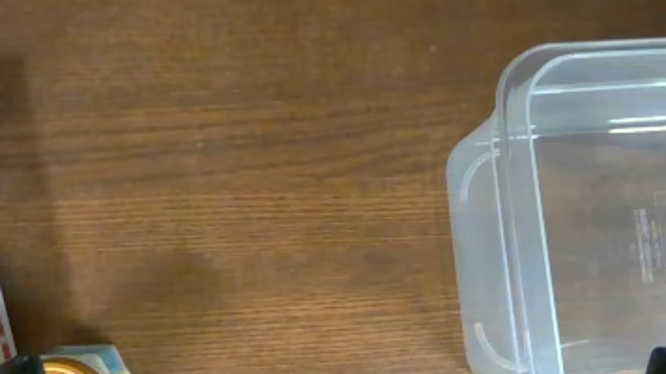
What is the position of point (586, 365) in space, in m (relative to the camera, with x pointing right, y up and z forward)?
(0.115, -0.081, 0.274)

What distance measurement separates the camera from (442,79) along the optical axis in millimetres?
286

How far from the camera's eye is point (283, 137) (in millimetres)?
273

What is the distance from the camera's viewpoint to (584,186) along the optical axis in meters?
0.286

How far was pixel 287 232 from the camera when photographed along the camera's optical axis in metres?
0.266

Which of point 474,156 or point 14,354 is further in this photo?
point 474,156

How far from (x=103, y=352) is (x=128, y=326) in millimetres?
21

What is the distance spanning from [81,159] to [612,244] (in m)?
0.243

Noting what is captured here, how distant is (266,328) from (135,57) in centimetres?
13.2

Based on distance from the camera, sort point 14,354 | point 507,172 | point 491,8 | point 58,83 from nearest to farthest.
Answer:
point 507,172 < point 14,354 < point 58,83 < point 491,8

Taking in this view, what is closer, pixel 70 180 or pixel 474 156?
pixel 70 180

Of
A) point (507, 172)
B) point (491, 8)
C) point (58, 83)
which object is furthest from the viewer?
point (491, 8)

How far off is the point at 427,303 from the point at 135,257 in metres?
0.127

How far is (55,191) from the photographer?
25.8cm

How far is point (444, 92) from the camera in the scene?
285 mm

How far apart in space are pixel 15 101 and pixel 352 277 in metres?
0.162

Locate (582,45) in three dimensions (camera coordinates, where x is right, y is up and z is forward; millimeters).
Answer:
(78, 44, 186)

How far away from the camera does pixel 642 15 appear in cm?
30.4

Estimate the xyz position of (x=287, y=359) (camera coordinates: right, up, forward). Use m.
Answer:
(-0.019, -0.073, 0.259)

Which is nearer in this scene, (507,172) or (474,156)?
(507,172)

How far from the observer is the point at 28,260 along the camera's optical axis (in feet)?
0.828

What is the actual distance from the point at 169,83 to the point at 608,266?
21.9cm

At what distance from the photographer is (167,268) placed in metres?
0.258
